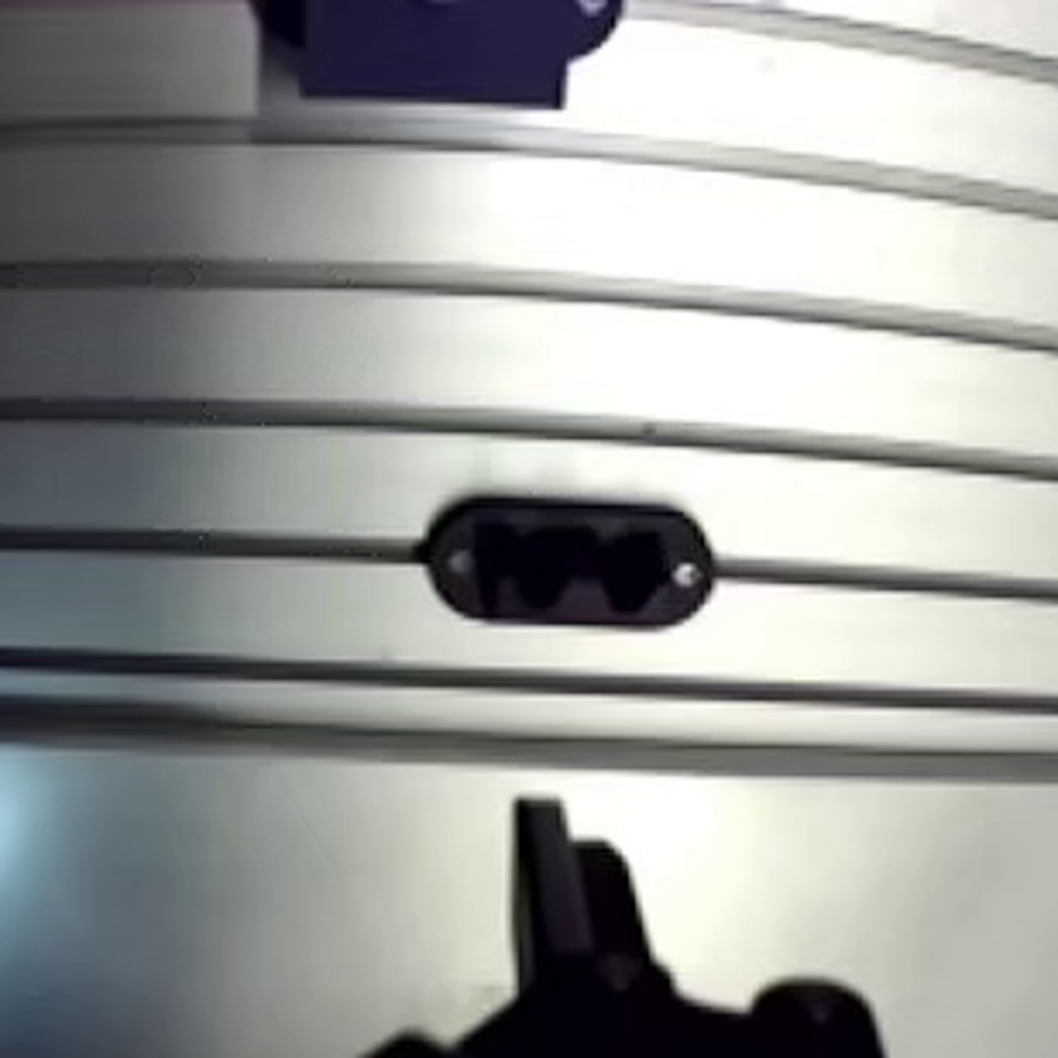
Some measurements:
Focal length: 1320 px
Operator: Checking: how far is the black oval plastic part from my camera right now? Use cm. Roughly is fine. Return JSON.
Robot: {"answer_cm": 47}
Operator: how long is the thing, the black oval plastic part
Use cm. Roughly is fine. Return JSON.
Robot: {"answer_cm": 10}
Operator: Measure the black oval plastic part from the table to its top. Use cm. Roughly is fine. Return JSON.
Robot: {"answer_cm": 3}
